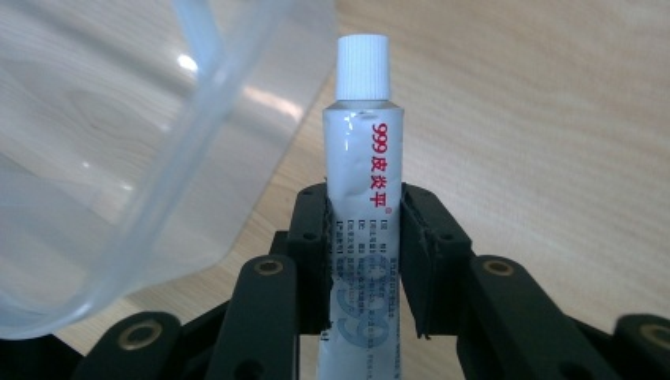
How far back from the lens is point (585, 309)? Use mm. A rough figure will do. Just the number. 175
Tell me the distance from the viewpoint to point (198, 157). Use mm. A rough figure will do. Just the number. 207
I want to know how far point (40, 34) is from the camera. Use mm. A rough figure will do. Just the number. 230
What's the range from the camera to point (280, 225)? Use mm. A rough figure will do. Just the number. 198
Which is nearer to us in this shot, point (389, 116) or point (615, 111)? point (389, 116)
Compute the depth of point (346, 200) in camera coordinates. Use mm. A rough figure will do. Just the number. 92
Distance, point (346, 200) to point (615, 111)? Use mm. A rough figure will do. Just the number. 181
